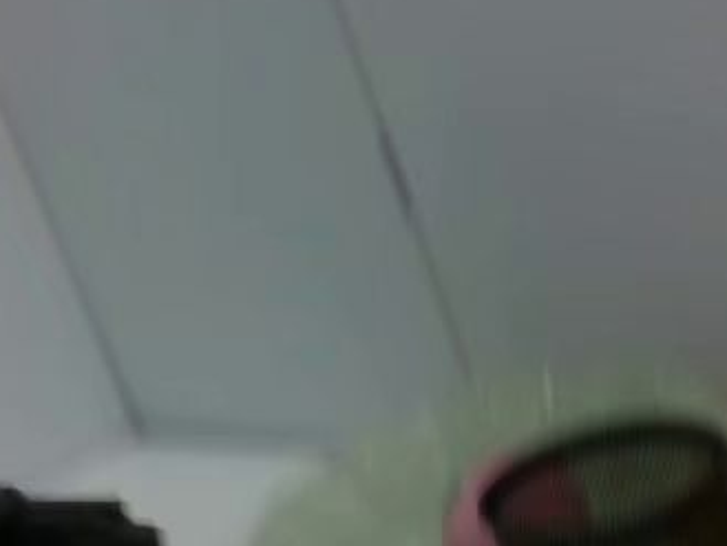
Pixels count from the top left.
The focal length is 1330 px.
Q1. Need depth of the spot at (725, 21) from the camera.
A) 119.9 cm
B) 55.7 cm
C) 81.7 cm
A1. B)

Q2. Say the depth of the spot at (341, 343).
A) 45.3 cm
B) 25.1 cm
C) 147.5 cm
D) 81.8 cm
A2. D)

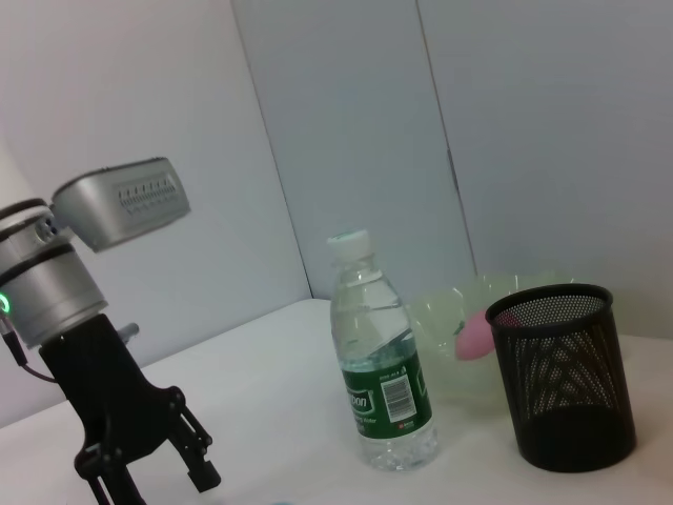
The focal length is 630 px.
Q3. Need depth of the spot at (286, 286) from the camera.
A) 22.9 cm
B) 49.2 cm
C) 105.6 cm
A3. C)

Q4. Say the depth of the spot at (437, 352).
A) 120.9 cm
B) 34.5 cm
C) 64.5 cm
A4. C)

